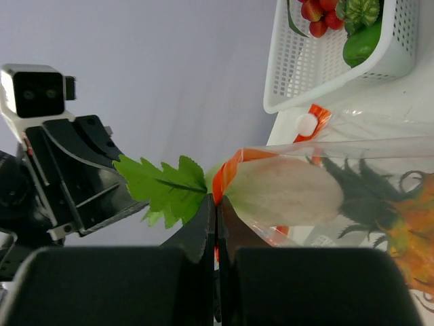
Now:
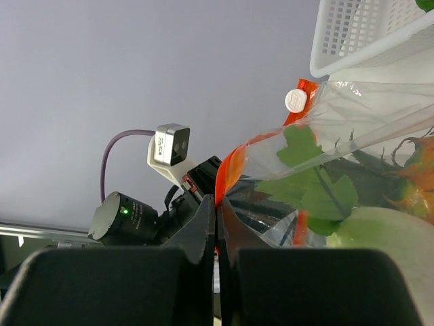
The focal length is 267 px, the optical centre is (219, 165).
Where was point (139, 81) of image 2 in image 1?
[100, 112]
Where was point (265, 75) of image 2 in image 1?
[222, 111]
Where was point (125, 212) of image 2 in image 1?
moved
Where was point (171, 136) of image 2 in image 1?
moved
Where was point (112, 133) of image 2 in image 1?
hidden
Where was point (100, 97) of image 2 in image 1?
hidden
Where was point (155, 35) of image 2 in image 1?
[119, 70]
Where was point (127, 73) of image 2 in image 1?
[87, 103]
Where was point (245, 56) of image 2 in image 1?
[204, 93]
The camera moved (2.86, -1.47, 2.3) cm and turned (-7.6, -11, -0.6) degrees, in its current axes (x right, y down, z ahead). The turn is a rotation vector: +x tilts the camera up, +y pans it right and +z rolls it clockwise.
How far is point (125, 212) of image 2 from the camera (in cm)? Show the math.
Match in image 1: it moved, so can't triangulate
Depth by eye ~ 28.2 cm
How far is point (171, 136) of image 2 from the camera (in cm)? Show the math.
Match in image 1: it moved, so can't triangulate
Depth by eye ~ 29.0 cm
